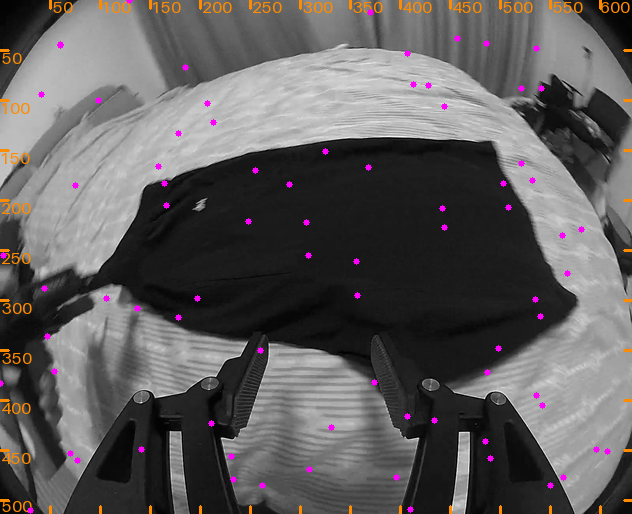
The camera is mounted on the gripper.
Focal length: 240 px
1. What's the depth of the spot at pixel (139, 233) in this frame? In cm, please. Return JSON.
{"answer_cm": 25.5}
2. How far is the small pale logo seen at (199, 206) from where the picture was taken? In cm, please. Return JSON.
{"answer_cm": 26.3}
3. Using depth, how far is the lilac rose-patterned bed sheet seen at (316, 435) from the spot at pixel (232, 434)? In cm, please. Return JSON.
{"answer_cm": 12.2}
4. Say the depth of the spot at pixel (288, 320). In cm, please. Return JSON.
{"answer_cm": 19.1}
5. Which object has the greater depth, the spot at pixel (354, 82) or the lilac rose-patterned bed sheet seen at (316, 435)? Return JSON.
{"answer": "spot at pixel (354, 82)"}
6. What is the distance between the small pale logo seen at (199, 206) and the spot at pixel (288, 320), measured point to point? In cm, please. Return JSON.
{"answer_cm": 18.3}
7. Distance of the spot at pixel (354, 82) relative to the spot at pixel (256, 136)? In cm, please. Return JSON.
{"answer_cm": 32.1}
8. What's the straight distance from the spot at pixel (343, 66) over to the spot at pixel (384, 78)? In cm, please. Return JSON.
{"answer_cm": 22.4}
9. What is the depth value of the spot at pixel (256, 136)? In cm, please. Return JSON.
{"answer_cm": 36.5}
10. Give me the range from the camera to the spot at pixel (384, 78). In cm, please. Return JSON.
{"answer_cm": 48.0}
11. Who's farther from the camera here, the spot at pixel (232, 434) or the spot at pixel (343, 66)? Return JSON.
{"answer": "spot at pixel (343, 66)"}
